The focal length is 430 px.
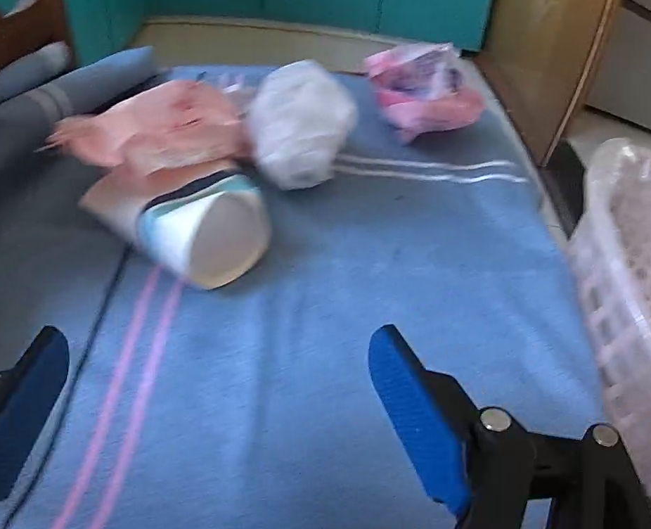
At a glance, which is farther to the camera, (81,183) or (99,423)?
(81,183)

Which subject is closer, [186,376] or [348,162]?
[186,376]

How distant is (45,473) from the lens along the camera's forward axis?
0.141 m

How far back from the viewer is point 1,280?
0.194m

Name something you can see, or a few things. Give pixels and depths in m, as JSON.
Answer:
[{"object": "pink packet", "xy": [424, 91], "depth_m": 0.282}, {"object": "table", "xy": [270, 432], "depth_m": 0.178}, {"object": "paper cup", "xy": [192, 221], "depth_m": 0.185}, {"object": "white scrunched plastic bag", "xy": [301, 123], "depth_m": 0.233}]

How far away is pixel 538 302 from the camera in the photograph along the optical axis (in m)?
0.237

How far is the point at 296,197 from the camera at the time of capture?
0.268m

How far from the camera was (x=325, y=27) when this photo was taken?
140.5 centimetres

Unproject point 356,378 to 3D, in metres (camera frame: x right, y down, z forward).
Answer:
(0.016, 0.053, 0.200)

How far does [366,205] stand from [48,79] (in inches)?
9.70

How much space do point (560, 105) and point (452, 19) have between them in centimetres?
62.6

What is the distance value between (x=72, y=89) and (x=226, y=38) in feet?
4.079

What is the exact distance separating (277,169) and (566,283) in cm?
19.7

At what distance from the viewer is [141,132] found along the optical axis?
18.1 cm

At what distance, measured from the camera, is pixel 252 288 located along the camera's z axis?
22.3 cm

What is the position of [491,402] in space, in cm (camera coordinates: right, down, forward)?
(8.6, 6.9, 19.9)

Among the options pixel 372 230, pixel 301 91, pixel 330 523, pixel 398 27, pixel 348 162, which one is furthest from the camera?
pixel 398 27

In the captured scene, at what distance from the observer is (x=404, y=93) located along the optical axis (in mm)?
288
